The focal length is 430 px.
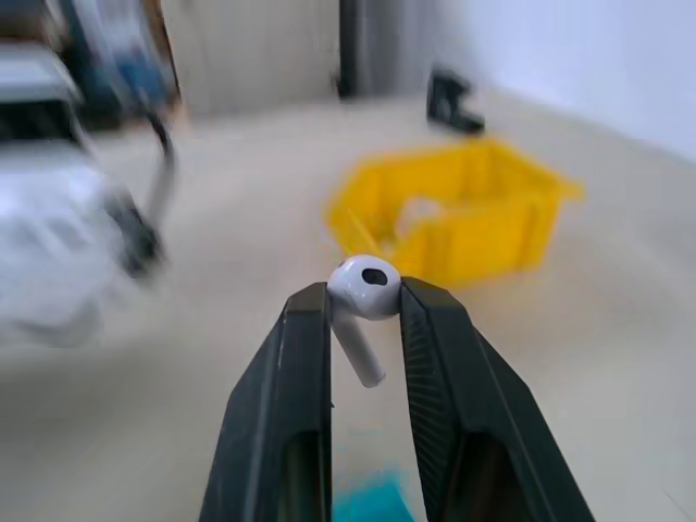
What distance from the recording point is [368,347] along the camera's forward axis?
10.9 cm

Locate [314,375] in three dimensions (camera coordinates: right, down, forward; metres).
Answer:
(-0.004, 0.017, 0.063)

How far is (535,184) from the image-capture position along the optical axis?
1.278ft

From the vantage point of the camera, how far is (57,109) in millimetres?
182

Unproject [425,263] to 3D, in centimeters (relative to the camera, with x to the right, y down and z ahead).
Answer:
(6.9, 0.3, 34.7)

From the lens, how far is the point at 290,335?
0.230 ft

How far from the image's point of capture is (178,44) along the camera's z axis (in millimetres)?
1018

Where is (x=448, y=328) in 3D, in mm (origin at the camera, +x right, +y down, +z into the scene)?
(18, 12, 71)

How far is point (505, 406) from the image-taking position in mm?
61

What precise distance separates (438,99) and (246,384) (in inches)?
28.26

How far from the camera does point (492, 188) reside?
0.445m

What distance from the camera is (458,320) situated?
73 mm

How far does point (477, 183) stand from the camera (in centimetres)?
45.3
